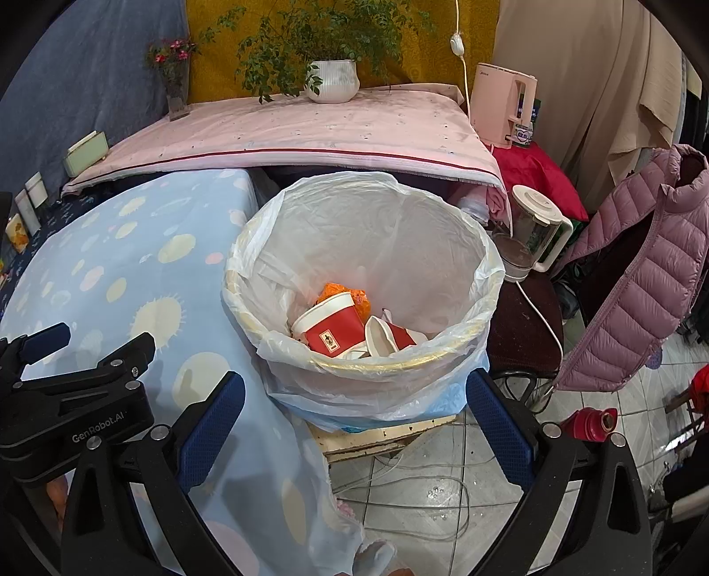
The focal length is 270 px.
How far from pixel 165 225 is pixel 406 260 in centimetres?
33.7

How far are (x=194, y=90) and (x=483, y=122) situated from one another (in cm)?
123.2

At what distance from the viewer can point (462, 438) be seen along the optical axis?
2.594 feet

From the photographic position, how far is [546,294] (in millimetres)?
582

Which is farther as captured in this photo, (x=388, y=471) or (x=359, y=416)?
(x=388, y=471)

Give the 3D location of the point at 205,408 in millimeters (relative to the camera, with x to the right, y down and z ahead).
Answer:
(-51, 37, 78)

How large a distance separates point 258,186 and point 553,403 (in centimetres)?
123.8

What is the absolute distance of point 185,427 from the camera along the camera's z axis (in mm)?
67

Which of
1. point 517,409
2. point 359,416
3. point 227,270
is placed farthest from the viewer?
point 227,270

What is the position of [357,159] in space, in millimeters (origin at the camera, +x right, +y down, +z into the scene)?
(1, -202, 365)

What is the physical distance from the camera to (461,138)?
448mm

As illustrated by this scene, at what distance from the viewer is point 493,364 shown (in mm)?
490

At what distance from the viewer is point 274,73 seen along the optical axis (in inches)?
21.39

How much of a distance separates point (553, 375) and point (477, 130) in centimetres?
65.9

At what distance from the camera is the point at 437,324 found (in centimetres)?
34.1

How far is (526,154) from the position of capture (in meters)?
0.570

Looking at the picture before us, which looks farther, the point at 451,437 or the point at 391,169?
the point at 451,437

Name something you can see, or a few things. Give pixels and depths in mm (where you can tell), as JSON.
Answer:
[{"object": "red paper cup", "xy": [330, 325], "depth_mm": 345}, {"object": "flower vase", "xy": [174, 88]}, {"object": "tiled floor", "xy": [421, 501], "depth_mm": 665}, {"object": "purple jacket", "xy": [634, 284]}, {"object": "blender jug", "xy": [532, 229], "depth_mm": 551}, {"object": "potted plant", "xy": [333, 79], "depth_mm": 567}]
